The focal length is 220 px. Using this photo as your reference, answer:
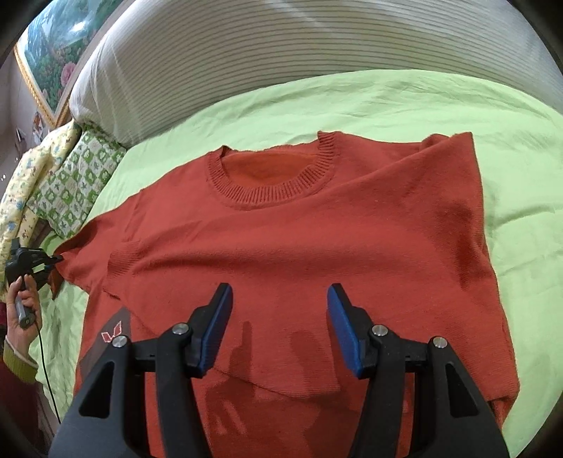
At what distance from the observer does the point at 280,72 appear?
261 millimetres

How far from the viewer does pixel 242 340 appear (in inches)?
5.17

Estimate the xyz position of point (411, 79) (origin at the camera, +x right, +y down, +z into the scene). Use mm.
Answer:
(182, -209, 196)

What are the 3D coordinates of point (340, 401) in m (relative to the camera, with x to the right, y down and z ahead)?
(0.037, 0.101, 0.095)

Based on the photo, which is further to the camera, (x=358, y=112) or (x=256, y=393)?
(x=358, y=112)

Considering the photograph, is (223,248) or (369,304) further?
(223,248)

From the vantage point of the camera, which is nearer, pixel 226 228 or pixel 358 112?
pixel 226 228

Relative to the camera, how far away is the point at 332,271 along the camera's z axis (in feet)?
0.449

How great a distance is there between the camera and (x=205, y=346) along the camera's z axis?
2.68 inches

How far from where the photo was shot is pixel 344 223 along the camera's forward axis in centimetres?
14.9

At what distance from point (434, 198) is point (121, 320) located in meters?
0.308

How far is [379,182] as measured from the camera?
5.92 inches

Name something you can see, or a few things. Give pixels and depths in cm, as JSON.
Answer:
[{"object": "green bed", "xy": [387, 102], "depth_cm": 20.9}, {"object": "sweater", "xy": [299, 246], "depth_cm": 14.7}]

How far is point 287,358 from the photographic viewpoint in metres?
0.119

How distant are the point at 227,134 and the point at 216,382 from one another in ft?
0.991

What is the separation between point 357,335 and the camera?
7.1 cm

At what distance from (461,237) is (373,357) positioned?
0.106 metres

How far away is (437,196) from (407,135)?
0.338 ft
